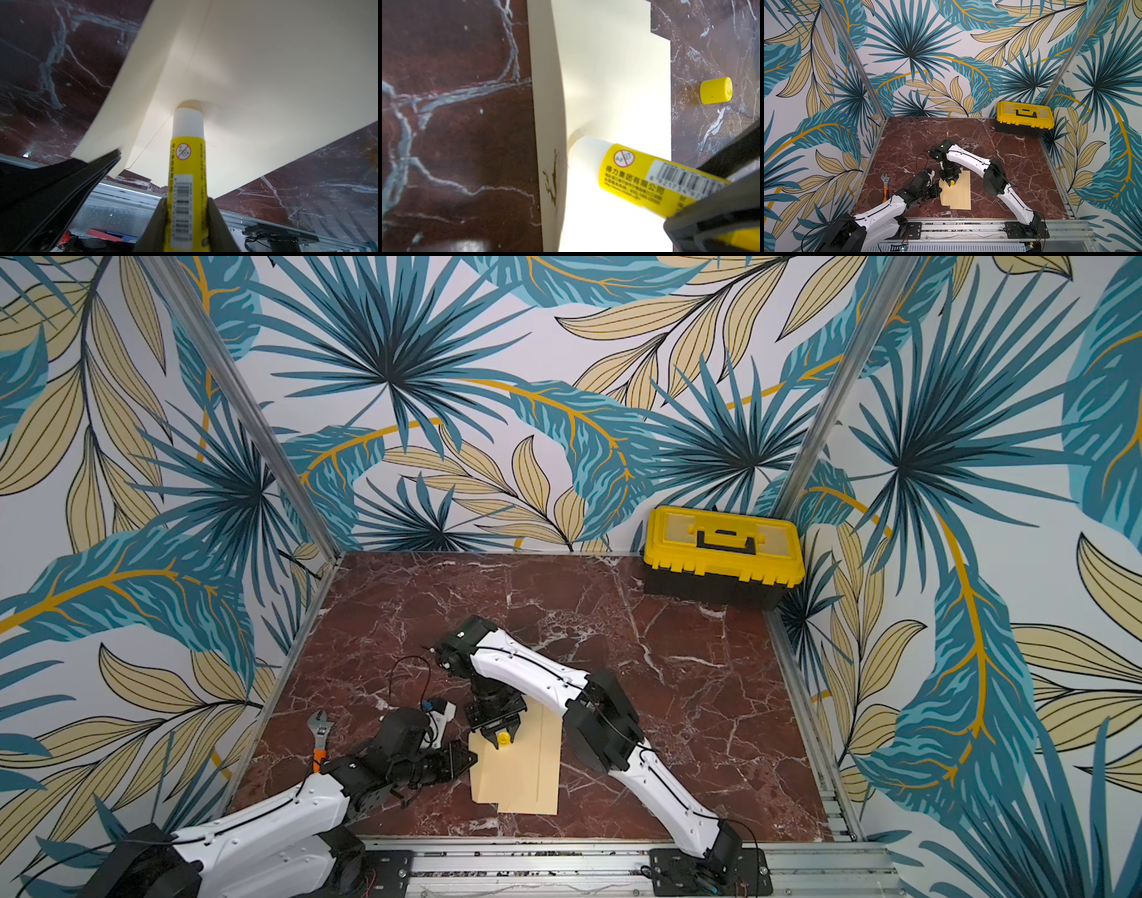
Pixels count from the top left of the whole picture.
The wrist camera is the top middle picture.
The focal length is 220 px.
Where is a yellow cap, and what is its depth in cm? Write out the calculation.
Location: (715, 90)
Endpoints: (714, 79), (718, 102)
Apparent span = √((718 - 714)² + (102 - 79)²) = 23 px
Physical span ≈ 2.5 cm
Distance = focal length × physical span / apparent span = 220 × 2.5 / 23 = 23.9 cm
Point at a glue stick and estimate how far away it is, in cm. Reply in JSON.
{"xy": [634, 174], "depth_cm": 10.2}
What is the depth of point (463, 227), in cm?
9.4
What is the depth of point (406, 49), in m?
0.081
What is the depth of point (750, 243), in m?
0.076
